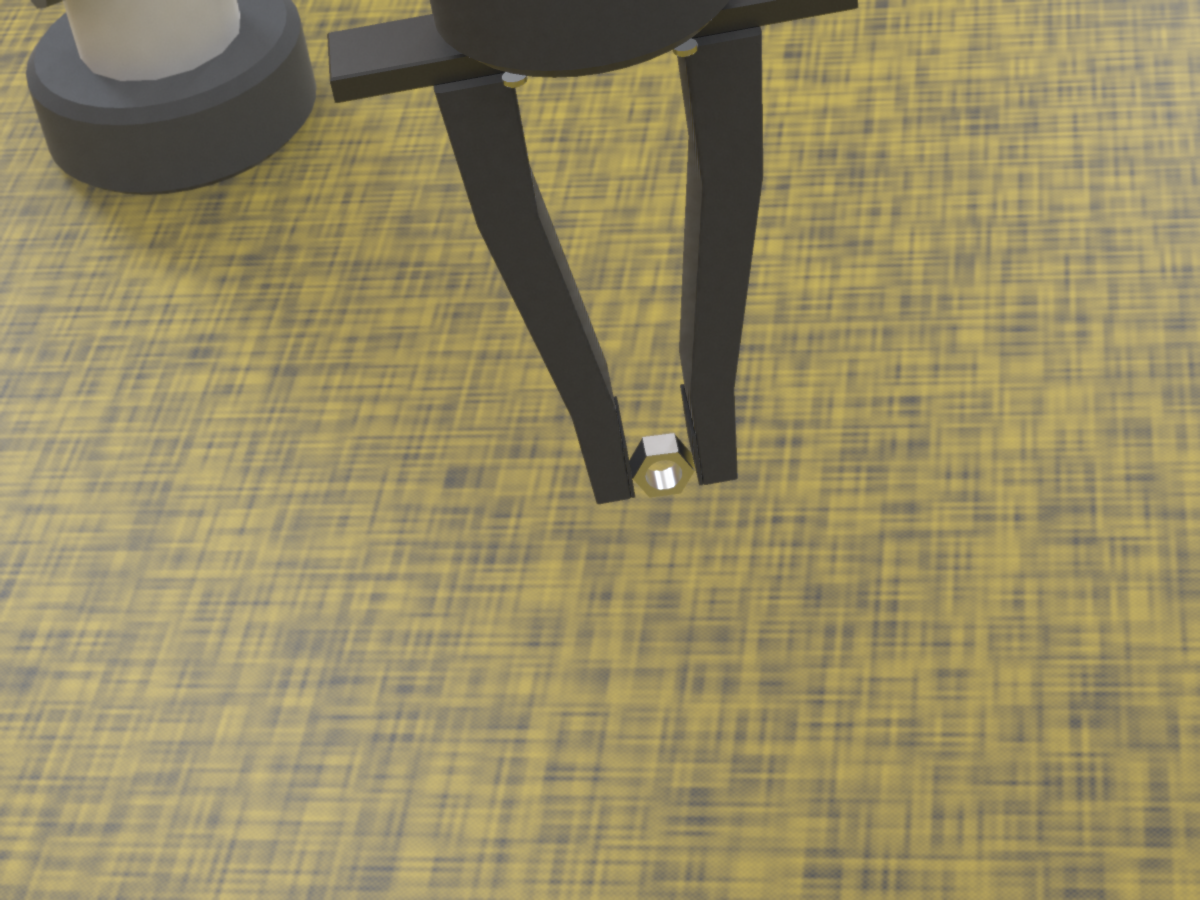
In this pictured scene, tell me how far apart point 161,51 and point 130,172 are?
4.1cm

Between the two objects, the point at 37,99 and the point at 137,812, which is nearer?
the point at 137,812

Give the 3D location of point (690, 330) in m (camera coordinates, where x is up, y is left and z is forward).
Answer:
(0.026, -0.020, 0.567)

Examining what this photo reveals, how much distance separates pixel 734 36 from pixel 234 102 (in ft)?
1.187

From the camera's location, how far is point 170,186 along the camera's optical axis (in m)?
0.856

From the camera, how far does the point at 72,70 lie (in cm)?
86.3

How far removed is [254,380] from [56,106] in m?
0.140

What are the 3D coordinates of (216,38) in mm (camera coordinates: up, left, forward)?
(137, 128, 855)

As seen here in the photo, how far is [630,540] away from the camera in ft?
2.310

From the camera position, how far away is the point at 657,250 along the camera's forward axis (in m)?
0.803

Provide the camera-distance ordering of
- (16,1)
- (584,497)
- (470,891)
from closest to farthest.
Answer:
1. (470,891)
2. (584,497)
3. (16,1)

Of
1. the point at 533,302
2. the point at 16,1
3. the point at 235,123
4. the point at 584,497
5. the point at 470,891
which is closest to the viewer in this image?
the point at 533,302

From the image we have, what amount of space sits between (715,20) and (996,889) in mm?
217

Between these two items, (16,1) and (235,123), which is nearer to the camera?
(235,123)

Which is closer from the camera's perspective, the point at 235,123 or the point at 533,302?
the point at 533,302

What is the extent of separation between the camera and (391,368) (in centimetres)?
77.6

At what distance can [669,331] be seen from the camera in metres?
0.771

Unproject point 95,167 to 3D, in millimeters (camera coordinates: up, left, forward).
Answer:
(94, 168, 858)

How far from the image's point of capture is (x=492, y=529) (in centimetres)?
71.5

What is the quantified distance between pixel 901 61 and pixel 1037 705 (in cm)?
29.8

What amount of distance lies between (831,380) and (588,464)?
0.588ft

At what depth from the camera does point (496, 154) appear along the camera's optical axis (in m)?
0.527

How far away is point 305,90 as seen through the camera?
2.874 ft
